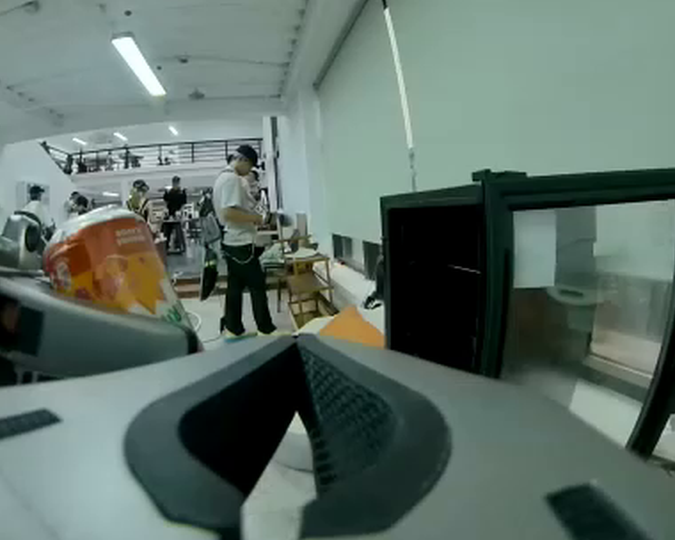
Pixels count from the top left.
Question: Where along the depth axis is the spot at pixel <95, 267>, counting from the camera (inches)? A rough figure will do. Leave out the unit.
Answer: 4

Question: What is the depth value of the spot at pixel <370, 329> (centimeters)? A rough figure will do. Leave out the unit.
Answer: 124

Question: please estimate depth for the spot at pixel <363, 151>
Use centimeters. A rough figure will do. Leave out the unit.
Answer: 192

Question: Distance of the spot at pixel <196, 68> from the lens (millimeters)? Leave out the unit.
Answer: 2159

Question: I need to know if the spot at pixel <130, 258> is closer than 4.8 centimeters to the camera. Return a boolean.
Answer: false

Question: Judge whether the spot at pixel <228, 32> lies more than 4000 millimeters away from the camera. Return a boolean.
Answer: false

